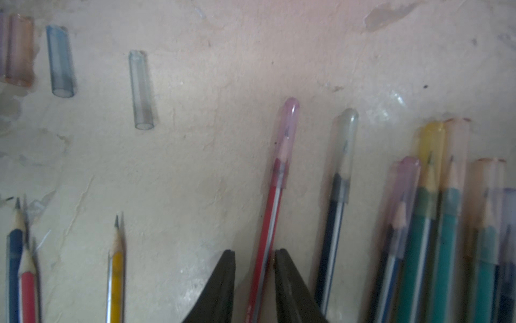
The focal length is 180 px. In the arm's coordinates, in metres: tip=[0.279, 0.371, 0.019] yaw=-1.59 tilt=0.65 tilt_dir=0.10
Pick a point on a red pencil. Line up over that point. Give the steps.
Red pencil: at (269, 223)
Where the gripper would land: (256, 262)
Error right in the image ≈ 0.007 m
Error up in the image ≈ 0.019 m
Image right, in the arm's axes = (cos(yaw), sin(yaw)) = (cos(-1.59), sin(-1.59)) = (-0.019, -1.000)
Image up, in the arm's axes = (-sin(yaw), cos(yaw)) = (1.000, -0.019)
Move = error right × image right + error up × image up = 0.007 × (-0.019, -1.000) + 0.019 × (1.000, -0.019) = (0.019, -0.007) m
Target = tip + move = (0.279, 0.371) + (0.019, -0.007) = (0.298, 0.364) m
Length of the move = √(0.019² + (-0.007)²) = 0.02025 m
Lined up before the move (within 0.02 m)? 0.02025 ≥ 0.02, so no
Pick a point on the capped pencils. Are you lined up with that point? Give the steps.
Capped pencils: at (447, 223)
Where the gripper would land: (256, 262)
Error right in the image ≈ 0.095 m
Error up in the image ≈ 0.021 m
Image right, in the arm's axes = (cos(yaw), sin(yaw)) = (cos(-1.59), sin(-1.59)) = (-0.019, -1.000)
Image up, in the arm's axes = (-sin(yaw), cos(yaw)) = (1.000, -0.019)
Move = error right × image right + error up × image up = 0.095 × (-0.019, -1.000) + 0.021 × (1.000, -0.019) = (0.019, -0.095) m
Target = tip + move = (0.279, 0.371) + (0.019, -0.095) = (0.298, 0.276) m
Length of the move = √(0.019² + (-0.095)²) = 0.097 m
Lined up (within 0.02 m)? 0.097 ≥ 0.02, so no
